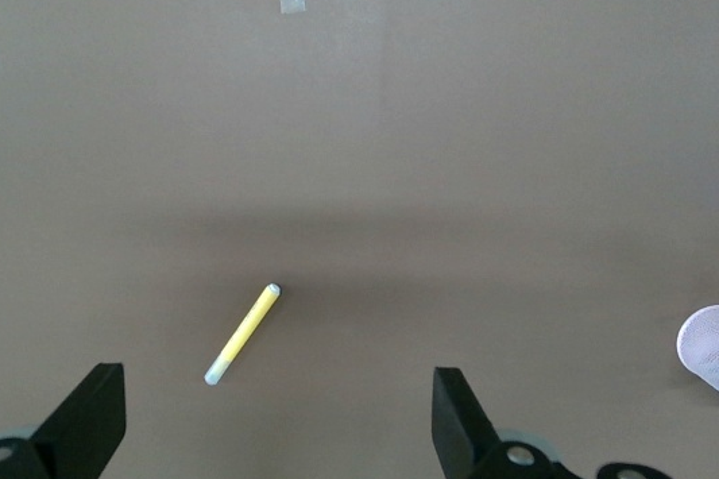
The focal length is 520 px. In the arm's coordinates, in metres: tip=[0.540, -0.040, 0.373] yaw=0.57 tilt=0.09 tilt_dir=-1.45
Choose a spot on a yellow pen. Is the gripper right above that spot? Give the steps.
Yellow pen: pixel (242, 332)
Where the gripper would land: (318, 177)
Offset right in the image ≈ -0.083 m
Offset up in the image ≈ -0.163 m
Image right, in the arm's axes = (cos(yaw), sin(yaw)) = (cos(0.57), sin(0.57)) = (0.842, 0.540)
Image up, in the arm's axes = (-sin(yaw), cos(yaw)) = (-0.540, 0.842)
Move = offset right × image right + offset up × image up = -0.083 × (0.842, 0.540) + (-0.163) × (-0.540, 0.842) = (0.018, -0.182) m
New position = tip + move = (0.540, -0.040) + (0.018, -0.182) = (0.558, -0.222) m
Length of the move = √(0.018² + (-0.182)²) = 0.183 m
Lined up (within 0.02 m)? 0.183 ≥ 0.02, so no
